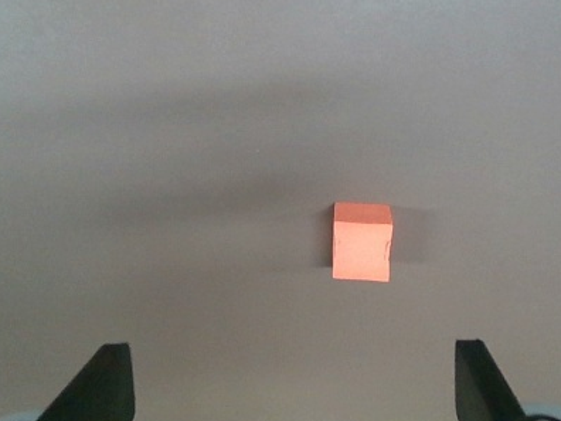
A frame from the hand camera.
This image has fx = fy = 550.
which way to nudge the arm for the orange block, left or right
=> right
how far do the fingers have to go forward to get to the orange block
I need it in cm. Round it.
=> 39 cm
